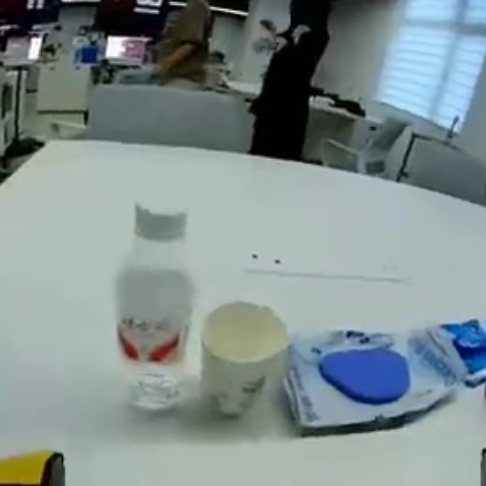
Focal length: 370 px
Q: i wonder if the cup at (245, 340) is wider than 3 centimeters
a. Yes
b. No
A: a
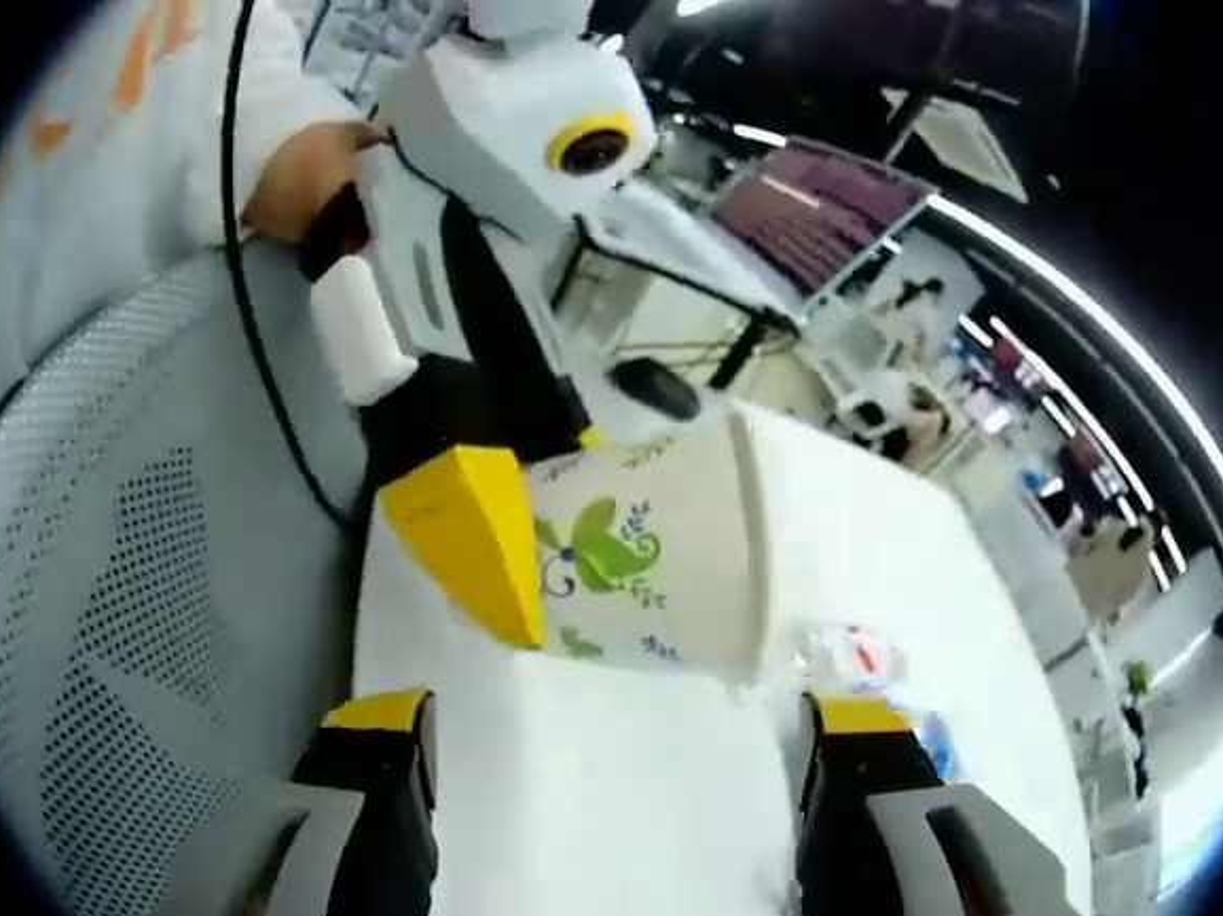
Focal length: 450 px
Q: i wonder if the white paper cup at (650, 529) is wider than 10 centimeters
a. Yes
b. No
A: b
